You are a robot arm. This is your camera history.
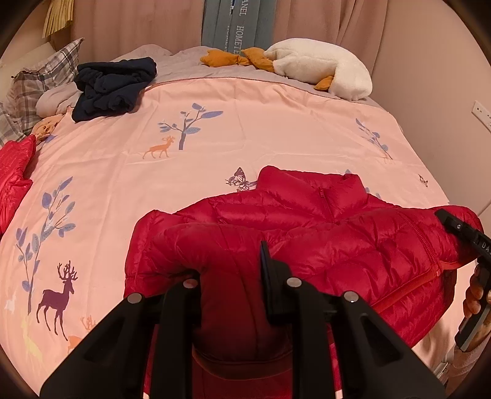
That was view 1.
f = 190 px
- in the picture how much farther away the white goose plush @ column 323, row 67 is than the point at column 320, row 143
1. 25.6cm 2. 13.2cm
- 2.
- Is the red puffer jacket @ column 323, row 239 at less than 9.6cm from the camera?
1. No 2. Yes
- 1.
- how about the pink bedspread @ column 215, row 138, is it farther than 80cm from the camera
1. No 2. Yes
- 1.
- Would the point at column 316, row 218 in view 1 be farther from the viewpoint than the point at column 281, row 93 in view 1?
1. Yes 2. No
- 2.
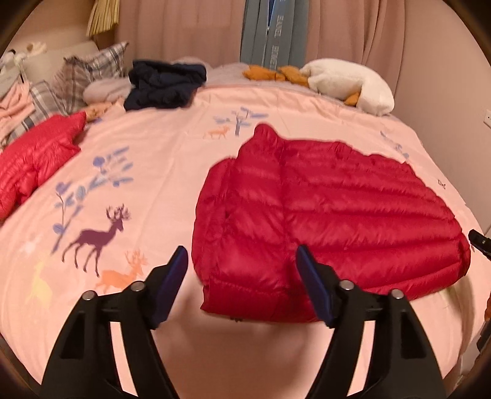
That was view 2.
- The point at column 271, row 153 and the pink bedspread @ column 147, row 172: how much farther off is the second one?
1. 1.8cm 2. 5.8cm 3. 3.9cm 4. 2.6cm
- 2.
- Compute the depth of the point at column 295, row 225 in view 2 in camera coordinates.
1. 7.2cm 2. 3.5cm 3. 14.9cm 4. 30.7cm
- 3.
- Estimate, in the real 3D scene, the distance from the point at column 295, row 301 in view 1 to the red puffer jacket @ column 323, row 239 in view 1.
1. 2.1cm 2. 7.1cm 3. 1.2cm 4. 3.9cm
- 2.
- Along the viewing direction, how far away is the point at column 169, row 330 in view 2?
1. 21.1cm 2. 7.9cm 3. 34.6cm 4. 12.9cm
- 4.
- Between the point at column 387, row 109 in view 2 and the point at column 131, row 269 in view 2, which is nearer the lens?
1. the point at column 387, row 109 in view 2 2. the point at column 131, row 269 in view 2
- 2.
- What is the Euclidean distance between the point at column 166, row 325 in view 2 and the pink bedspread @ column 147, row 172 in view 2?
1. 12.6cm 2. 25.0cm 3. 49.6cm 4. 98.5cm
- 2.
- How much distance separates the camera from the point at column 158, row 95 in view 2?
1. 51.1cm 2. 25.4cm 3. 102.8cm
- 1.
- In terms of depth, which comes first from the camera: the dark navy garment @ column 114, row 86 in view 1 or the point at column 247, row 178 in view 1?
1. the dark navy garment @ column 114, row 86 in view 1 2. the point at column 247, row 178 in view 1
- 2.
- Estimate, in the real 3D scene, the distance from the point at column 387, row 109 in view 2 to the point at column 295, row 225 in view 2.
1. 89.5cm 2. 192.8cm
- 1.
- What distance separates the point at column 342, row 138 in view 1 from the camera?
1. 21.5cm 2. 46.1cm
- 2.
